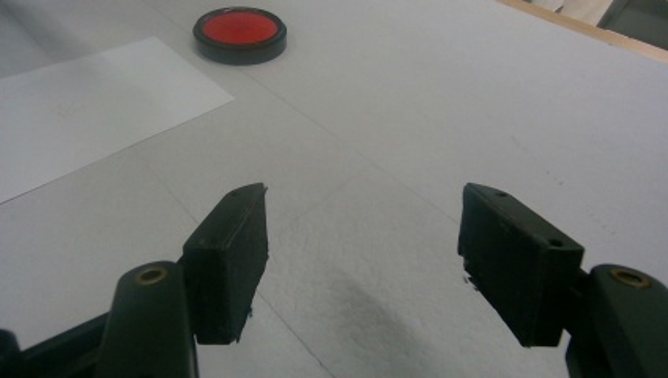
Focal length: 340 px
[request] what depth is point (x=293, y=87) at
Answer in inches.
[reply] 9.2
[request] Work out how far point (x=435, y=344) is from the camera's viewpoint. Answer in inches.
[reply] 5.1
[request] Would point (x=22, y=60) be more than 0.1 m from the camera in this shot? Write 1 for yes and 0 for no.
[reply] 1
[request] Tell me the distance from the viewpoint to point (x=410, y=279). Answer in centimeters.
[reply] 14.6
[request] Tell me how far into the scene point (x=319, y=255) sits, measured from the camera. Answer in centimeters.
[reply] 15.0
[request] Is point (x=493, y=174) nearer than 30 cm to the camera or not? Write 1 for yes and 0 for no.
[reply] 1
